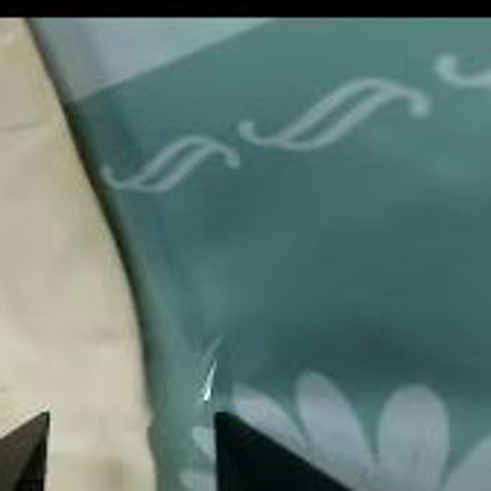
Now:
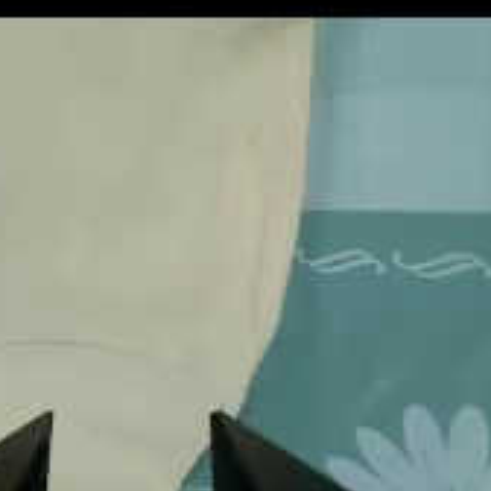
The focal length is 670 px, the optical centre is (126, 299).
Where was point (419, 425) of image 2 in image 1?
[319, 404]
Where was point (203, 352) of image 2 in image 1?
[41, 357]
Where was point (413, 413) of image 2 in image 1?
[304, 390]
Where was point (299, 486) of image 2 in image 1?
on the gripper
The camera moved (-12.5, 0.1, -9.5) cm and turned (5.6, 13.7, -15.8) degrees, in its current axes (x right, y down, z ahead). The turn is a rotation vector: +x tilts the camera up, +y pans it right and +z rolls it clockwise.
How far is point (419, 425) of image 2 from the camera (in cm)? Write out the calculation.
Match in image 1: (319, 404)
Lens distortion: small
Corrected for the turn = (319, 404) rotated by (-5.6, -13.7, 15.8) degrees = (114, 494)
Disparity in x = 114 - 419 = -305 px
Pixels from centre = 114 - 126 = -12 px
Depth = (focal length * move right - pixels from centre * move ahead) / disparity = (670 * (-12.5) - (-12) * (-9.5)) / (-305) = (-8375 - 114) / (-305) = -8489 / (-305) = 27.8 cm
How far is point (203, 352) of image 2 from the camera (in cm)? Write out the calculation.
Match in image 1: (41, 357)
Lens distortion: small
Corrected for the turn = (41, 357) rotated by (-5.6, -13.7, 15.8) degrees = (-154, 379)
Disparity in x = -154 - 203 = -357 px
Pixels from centre = -154 - 126 = -280 px
Depth = (focal length * move right - pixels from centre * move ahead) / disparity = (670 * (-12.5) - (-280) * (-9.5)) / (-357) = (-8375 - 2660) / (-357) = -11035 / (-357) = 30.9 cm
